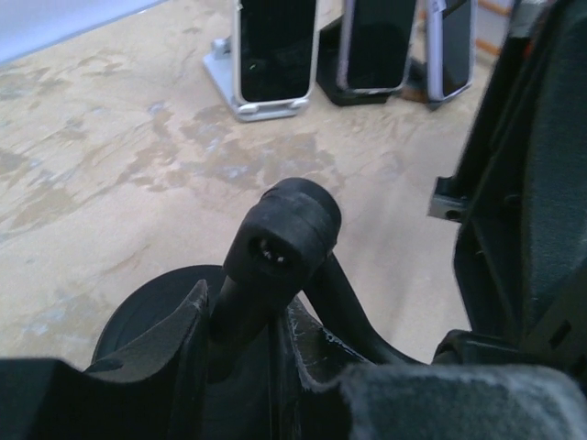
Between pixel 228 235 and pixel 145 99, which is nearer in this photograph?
pixel 228 235

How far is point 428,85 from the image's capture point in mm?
419

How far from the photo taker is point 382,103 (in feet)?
1.385

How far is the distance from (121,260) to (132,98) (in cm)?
17.6

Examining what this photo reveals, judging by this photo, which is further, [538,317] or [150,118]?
[150,118]

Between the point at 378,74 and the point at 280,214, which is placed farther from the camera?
the point at 378,74

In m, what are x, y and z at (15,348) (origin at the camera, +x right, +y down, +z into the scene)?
(-0.144, 0.066, 0.193)

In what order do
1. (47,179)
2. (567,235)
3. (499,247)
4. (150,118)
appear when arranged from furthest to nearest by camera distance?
(150,118) → (47,179) → (499,247) → (567,235)

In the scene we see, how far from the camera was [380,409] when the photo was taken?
0.105ft

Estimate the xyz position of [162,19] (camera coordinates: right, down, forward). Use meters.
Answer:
(-0.154, -0.235, 0.453)

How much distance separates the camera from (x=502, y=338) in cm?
13.3

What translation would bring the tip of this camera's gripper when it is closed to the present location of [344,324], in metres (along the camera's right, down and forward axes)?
(0.029, 0.000, -0.046)

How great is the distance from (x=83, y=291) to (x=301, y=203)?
195mm

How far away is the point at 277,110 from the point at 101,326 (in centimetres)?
23.7

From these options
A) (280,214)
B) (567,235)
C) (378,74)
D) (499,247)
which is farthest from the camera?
(378,74)

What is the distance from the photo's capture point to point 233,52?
31.3 centimetres

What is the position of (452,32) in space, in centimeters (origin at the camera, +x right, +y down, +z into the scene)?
(16.0, -18.9, 40.7)

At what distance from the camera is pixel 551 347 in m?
0.098

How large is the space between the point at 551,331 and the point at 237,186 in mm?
235

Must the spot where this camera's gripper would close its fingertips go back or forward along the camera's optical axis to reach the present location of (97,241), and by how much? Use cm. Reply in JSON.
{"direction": "forward", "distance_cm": 9.6}

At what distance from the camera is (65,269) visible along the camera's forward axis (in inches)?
8.93

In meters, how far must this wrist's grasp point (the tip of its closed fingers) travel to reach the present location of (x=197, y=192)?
0.158

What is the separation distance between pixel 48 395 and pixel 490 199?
0.466 feet

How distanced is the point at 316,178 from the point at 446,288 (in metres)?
0.128

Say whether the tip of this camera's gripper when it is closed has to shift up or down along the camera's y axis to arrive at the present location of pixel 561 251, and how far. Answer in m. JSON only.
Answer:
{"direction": "up", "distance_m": 0.018}

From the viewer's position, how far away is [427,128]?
1.347ft

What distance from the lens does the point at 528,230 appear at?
4.57 inches
